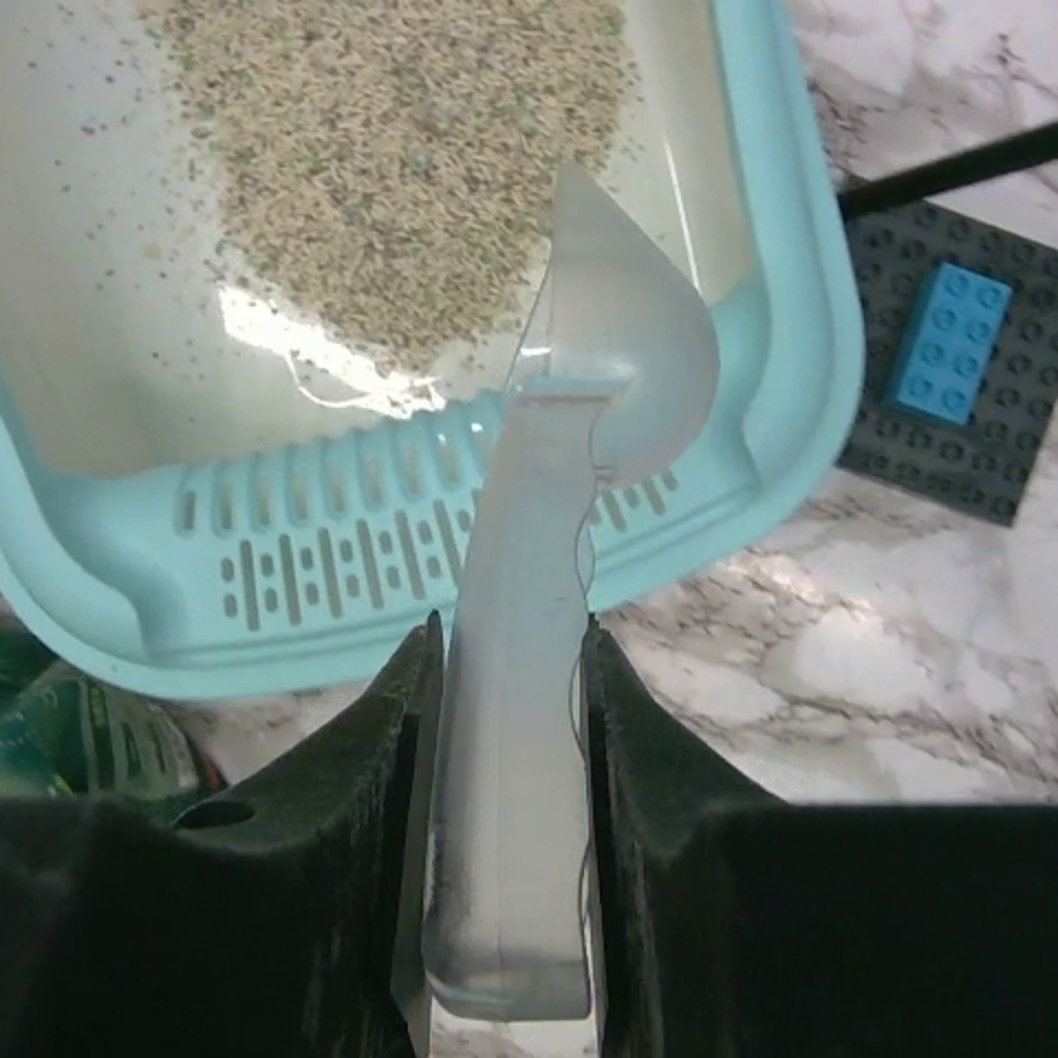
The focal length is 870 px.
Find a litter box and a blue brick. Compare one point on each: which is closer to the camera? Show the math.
Litter box: at (219, 508), depth ≈ 30.2 cm
Blue brick: at (948, 347), depth ≈ 37.4 cm
Comparison: 30.2 < 37.4
Closer: litter box
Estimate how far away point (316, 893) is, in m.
0.060
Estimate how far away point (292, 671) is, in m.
0.311
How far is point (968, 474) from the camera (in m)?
0.399
